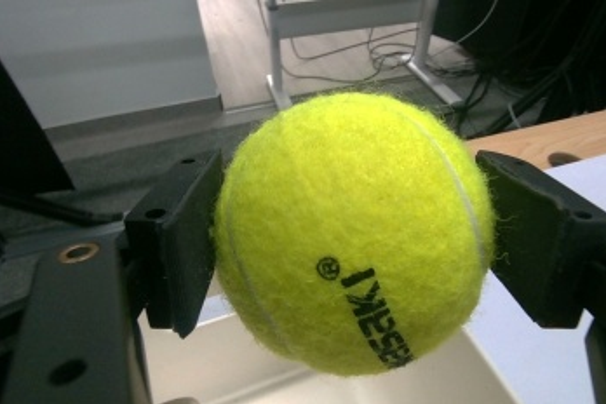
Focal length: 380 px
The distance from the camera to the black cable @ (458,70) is 2.010 m.
